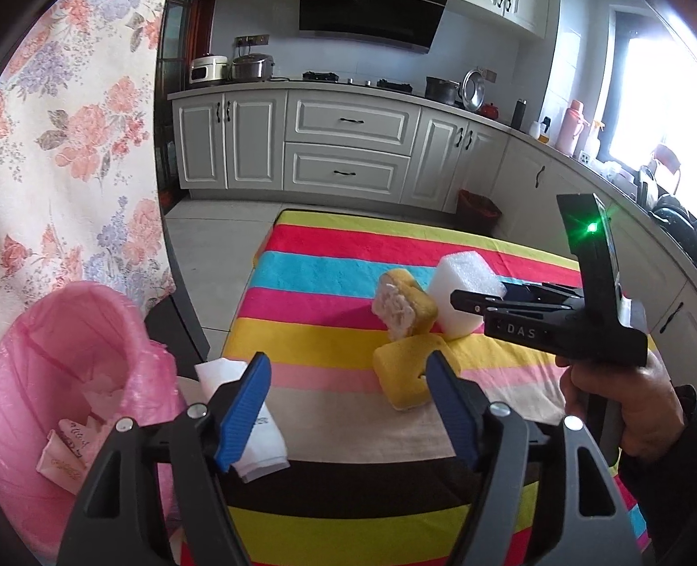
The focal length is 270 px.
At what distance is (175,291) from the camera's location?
58.1 centimetres

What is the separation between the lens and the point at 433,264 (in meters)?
0.36

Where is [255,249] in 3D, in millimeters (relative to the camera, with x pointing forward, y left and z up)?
(1346, 477, 176)

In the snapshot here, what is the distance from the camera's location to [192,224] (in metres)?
1.46

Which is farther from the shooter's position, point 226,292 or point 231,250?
point 231,250

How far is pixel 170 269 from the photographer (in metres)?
0.51

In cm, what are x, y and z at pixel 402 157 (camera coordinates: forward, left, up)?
(148.2, -31.8, 74.6)

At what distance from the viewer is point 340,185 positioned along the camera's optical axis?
1614 millimetres

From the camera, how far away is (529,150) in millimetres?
1139

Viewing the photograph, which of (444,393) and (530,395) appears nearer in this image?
(444,393)

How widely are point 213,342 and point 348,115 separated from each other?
1325 millimetres

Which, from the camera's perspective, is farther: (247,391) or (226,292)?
(226,292)

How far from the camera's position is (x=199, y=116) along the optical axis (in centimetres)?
125.5

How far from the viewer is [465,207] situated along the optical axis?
147.4 cm

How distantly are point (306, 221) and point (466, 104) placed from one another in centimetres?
160.6

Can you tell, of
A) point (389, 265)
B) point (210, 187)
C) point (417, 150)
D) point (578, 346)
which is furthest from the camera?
point (210, 187)

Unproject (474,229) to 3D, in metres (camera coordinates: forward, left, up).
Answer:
(1.511, -0.758, 0.325)

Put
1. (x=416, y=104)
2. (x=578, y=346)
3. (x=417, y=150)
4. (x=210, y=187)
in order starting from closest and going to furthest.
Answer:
1. (x=578, y=346)
2. (x=416, y=104)
3. (x=417, y=150)
4. (x=210, y=187)

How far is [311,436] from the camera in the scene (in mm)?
184

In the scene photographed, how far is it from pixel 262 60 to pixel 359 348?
1851 millimetres

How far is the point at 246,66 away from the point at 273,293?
176.1 centimetres

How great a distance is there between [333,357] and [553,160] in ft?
4.65

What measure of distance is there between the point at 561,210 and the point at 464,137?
5.193 ft
